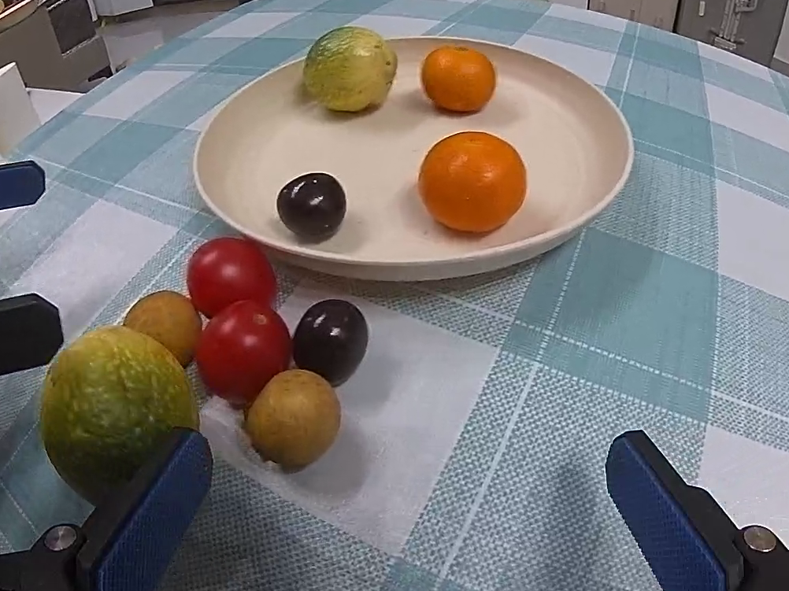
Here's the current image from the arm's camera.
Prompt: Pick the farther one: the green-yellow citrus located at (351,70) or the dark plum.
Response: The green-yellow citrus

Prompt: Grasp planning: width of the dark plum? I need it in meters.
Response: 0.026 metres

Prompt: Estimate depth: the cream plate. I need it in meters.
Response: 0.230 metres

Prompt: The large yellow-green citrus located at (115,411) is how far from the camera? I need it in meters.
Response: 0.098 metres

